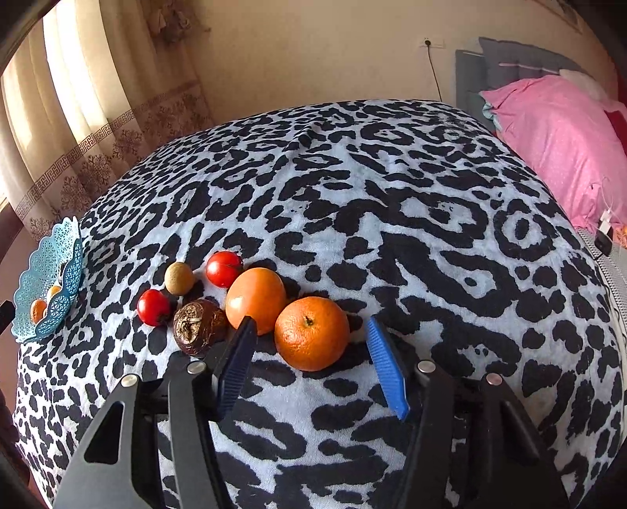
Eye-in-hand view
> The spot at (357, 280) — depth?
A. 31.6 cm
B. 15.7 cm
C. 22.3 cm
B
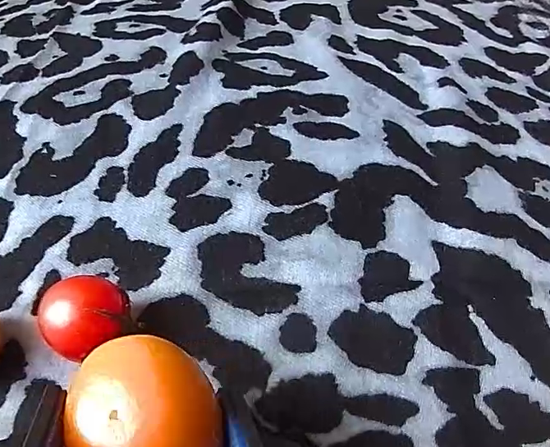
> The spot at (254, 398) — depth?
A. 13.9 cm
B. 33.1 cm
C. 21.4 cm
A
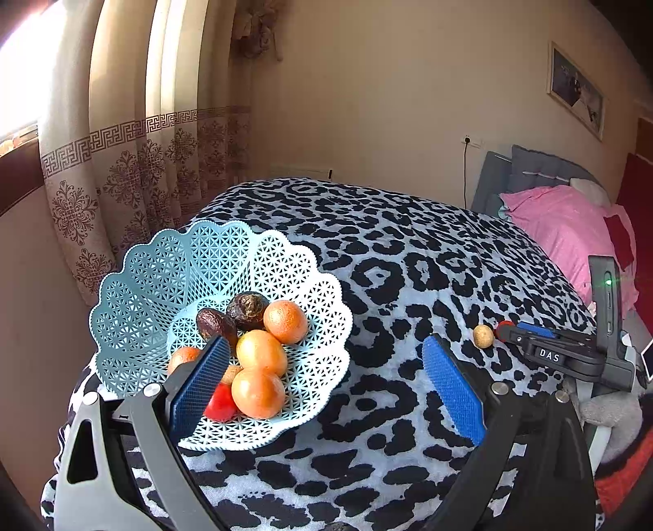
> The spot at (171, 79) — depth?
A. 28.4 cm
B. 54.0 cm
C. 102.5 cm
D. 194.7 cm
B
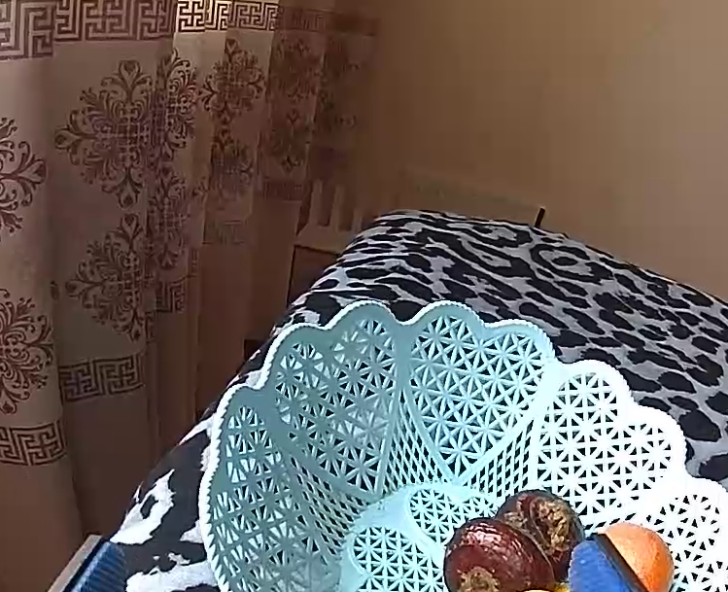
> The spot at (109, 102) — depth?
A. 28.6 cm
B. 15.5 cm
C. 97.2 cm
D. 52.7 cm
D
